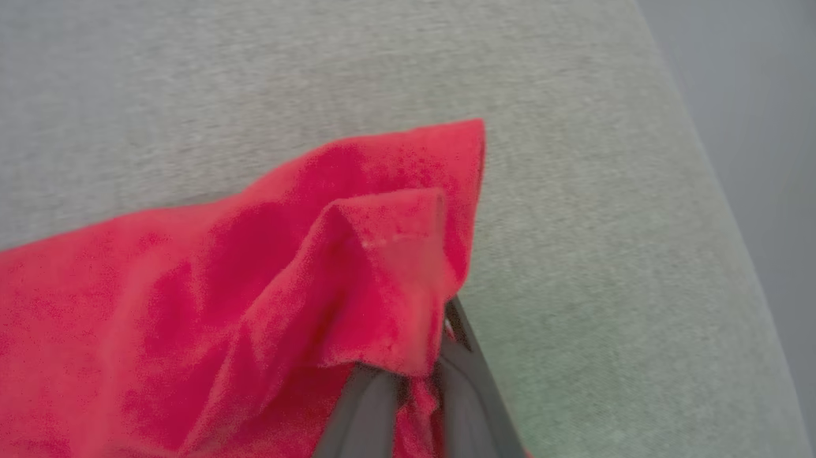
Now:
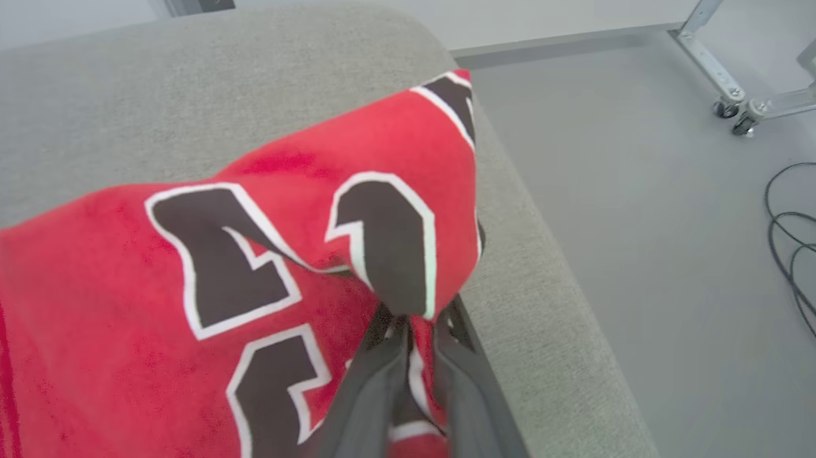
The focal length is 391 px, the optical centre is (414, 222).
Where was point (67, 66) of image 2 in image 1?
out of view
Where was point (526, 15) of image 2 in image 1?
out of view
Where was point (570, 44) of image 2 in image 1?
out of view
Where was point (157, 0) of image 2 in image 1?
out of view
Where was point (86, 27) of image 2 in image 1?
out of view
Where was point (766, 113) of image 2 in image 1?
out of view
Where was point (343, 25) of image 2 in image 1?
out of view
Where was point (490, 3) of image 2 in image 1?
out of view
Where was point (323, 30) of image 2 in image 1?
out of view
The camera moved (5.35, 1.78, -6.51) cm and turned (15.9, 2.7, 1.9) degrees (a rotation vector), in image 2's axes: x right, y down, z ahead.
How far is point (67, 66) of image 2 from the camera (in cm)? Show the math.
Same point in image 1: out of view, so can't triangulate
Estimated depth ≈ 27.2 cm
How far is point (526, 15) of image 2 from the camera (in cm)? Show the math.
Same point in image 1: out of view, so can't triangulate
Estimated depth ≈ 71.5 cm
